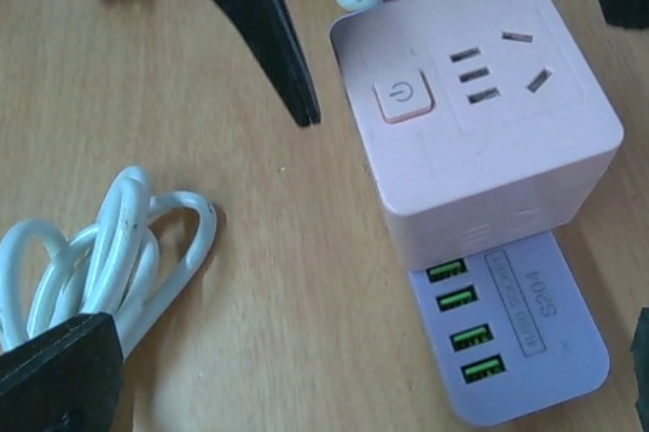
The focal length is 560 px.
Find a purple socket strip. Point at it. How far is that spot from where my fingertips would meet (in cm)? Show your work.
Where the fingertips would meet: pixel (373, 344), depth ≈ 9.5 cm
Purple socket strip: pixel (510, 343), depth ≈ 16.6 cm
Forward = object depth − fingertip depth = 16.6 − 9.5 = 7.1 cm
Right of the fingertips ≈ 4.1 cm
Down from the fingertips ≈ 2.5 cm
Distance = √(forward² + right² + down²) = √(7.1² + 4.1² + 2.5²) = 8.6 cm
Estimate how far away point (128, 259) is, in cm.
18.4
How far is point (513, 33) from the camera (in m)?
0.14
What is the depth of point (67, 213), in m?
0.23
